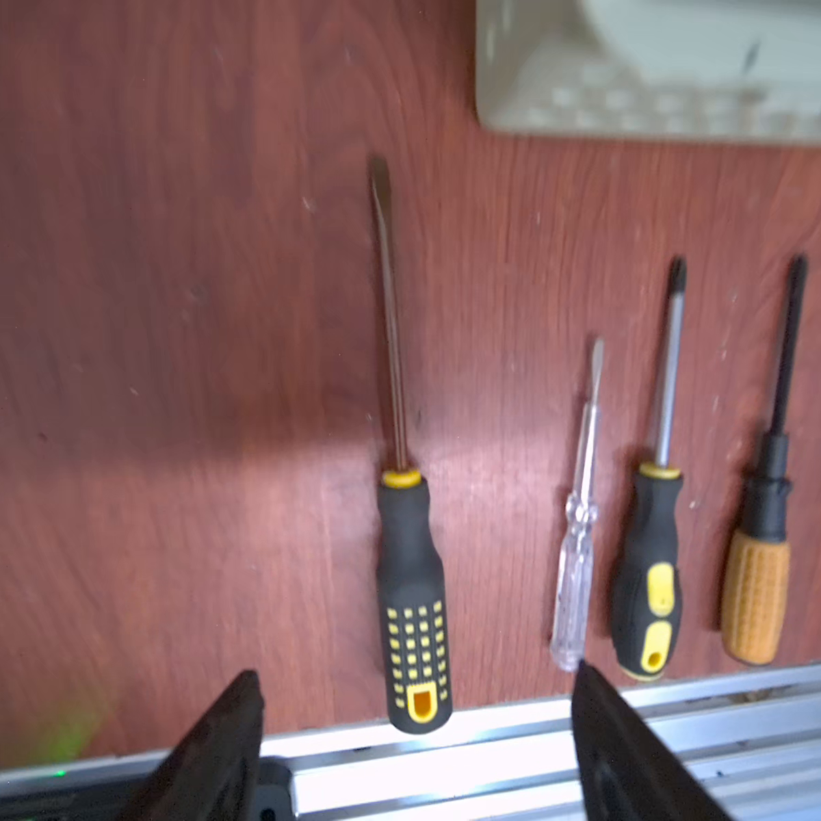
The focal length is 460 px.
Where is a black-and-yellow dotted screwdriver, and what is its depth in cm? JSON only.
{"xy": [411, 568], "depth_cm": 16.5}
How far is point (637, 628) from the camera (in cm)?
18.8
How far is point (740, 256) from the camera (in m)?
0.177
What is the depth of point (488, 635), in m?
0.202
